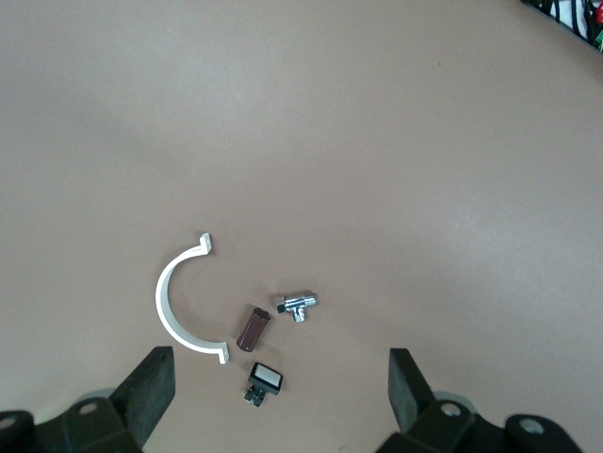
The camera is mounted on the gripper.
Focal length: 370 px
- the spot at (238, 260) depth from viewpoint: 550 millimeters
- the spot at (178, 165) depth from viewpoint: 530 millimeters
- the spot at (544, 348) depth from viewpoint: 553 millimeters
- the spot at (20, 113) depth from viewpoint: 526 millimeters
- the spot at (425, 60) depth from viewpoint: 491 millimeters
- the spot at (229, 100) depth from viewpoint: 511 millimeters
